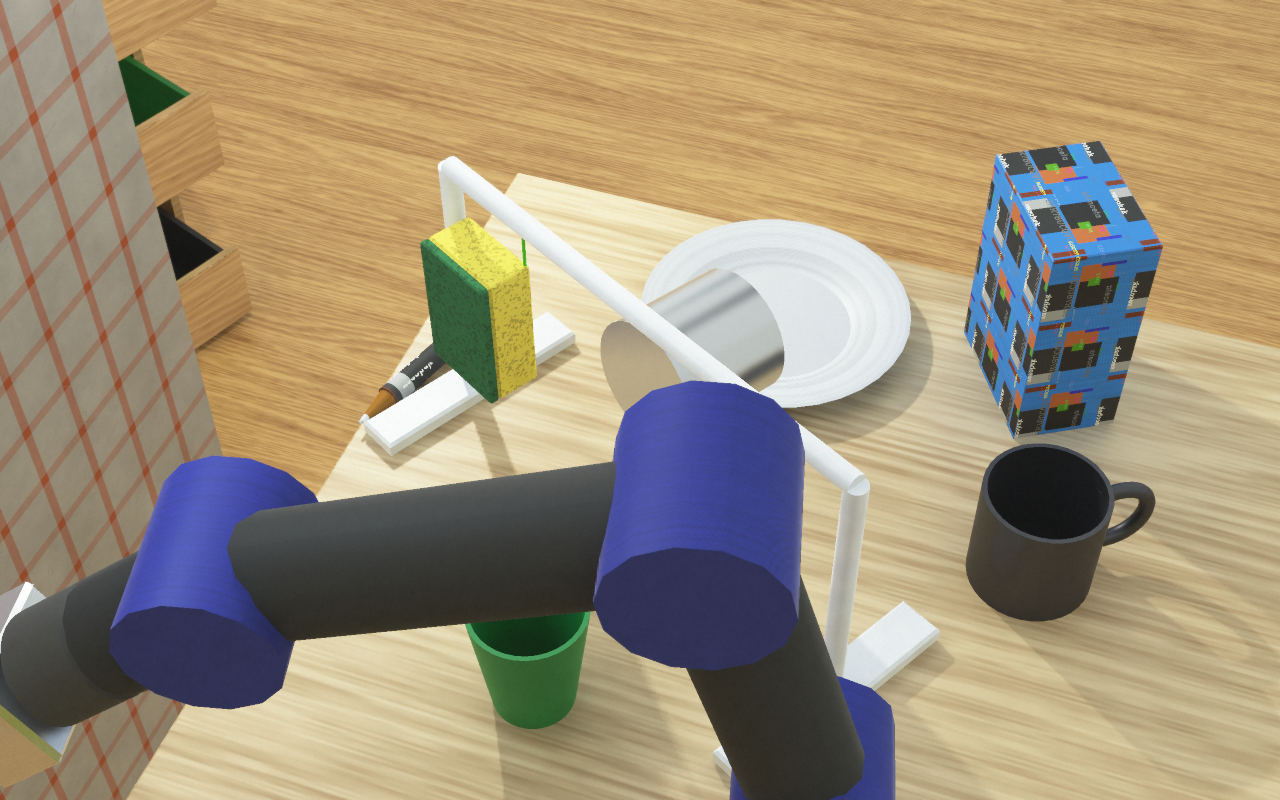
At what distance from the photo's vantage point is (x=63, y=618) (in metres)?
0.818

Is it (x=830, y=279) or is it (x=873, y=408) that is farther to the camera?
(x=830, y=279)

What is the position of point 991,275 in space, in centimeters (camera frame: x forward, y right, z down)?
(118.4, 23.4, -8.3)

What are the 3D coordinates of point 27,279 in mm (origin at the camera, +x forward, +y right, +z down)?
(1419, -489, -96)

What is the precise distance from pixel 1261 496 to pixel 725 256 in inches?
16.00

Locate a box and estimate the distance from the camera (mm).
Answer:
(1059, 287), 1089 mm

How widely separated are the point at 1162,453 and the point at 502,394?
1.442 feet

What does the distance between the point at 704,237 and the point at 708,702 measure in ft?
1.947

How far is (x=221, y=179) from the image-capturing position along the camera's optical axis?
2.662 m

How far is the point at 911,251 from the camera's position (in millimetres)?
2547

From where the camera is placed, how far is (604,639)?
1080 mm

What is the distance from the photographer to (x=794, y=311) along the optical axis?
1268 mm

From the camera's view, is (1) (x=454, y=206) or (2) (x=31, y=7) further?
(2) (x=31, y=7)

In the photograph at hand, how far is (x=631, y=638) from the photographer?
0.700m

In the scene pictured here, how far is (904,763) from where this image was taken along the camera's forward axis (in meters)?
1.020

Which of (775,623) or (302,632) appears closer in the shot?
(775,623)

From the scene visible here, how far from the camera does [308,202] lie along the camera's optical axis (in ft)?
8.614

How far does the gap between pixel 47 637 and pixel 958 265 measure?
187.9 centimetres

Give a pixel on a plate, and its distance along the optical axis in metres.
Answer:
[809,300], 1.276 metres
